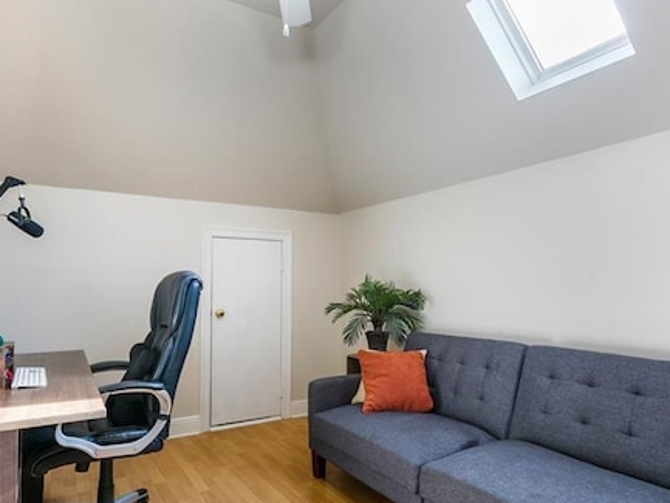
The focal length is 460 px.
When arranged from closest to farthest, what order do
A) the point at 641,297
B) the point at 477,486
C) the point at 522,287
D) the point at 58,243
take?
the point at 477,486 → the point at 641,297 → the point at 522,287 → the point at 58,243

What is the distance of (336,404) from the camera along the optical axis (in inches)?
111

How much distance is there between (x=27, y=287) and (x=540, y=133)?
347cm

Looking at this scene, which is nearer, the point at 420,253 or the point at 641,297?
the point at 641,297

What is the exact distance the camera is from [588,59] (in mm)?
2310

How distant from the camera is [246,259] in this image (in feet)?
13.2

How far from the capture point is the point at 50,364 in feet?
7.80

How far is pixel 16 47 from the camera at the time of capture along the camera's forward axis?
2664 millimetres

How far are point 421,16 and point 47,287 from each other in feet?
9.94

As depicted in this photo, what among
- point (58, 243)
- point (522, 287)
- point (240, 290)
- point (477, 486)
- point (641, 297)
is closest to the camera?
point (477, 486)

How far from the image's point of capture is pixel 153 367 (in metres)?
2.13

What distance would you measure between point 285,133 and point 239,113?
42 cm

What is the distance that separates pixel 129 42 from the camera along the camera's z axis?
283cm

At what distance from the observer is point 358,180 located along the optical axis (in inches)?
155

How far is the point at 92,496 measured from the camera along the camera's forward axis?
8.42ft

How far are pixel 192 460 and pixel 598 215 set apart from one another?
2.96 meters

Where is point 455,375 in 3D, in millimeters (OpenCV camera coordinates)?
(722, 744, 2688)

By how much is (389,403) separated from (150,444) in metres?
1.31

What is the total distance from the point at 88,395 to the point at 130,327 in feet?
6.46

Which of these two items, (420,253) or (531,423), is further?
(420,253)

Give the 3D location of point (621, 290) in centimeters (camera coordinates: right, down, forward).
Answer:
(143, 20, 227)

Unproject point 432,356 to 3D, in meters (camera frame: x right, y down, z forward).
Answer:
(0.63, 0.68, 2.89)

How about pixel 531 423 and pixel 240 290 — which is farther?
pixel 240 290
